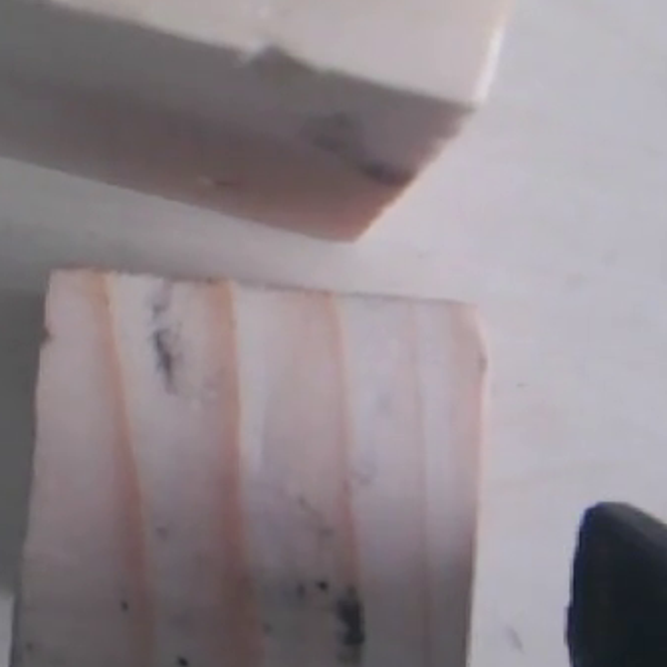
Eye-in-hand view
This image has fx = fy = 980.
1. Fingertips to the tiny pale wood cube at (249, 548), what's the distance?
about 1.6 cm
